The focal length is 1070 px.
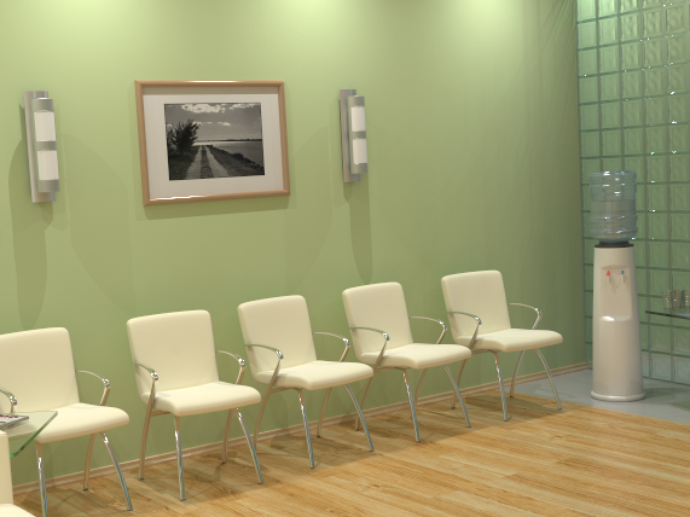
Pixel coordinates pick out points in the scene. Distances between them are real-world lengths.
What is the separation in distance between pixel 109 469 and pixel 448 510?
1.99 meters

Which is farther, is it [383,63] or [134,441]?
[383,63]

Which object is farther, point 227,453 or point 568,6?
point 568,6

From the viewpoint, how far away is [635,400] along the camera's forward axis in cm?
714

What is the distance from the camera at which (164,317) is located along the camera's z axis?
5872 millimetres

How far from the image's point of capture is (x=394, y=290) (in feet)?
22.7

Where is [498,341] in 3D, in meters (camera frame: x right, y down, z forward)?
(0.95, 0.52, 6.73)

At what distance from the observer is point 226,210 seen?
631 centimetres

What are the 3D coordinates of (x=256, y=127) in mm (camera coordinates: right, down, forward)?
(-531, -786, 6418)

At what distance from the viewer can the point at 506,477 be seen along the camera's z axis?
553 centimetres

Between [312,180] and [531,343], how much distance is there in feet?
5.61

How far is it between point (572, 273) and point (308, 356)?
2.64m

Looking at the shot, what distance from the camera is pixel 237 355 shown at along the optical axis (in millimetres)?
5775

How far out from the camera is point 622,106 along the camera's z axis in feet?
25.6

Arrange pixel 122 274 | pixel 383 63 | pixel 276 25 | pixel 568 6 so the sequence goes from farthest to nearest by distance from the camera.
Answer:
pixel 568 6, pixel 383 63, pixel 276 25, pixel 122 274

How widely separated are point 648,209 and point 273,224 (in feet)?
9.27

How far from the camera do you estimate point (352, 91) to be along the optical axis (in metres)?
6.80

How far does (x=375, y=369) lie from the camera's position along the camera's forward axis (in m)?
6.49

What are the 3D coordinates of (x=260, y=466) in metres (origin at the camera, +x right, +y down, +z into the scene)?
(-0.47, 1.16, 5.93)

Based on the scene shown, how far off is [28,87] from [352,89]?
212cm

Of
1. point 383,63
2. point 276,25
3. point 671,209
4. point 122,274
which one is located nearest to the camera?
point 122,274

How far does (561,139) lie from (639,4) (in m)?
1.09

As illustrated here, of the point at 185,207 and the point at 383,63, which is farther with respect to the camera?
the point at 383,63
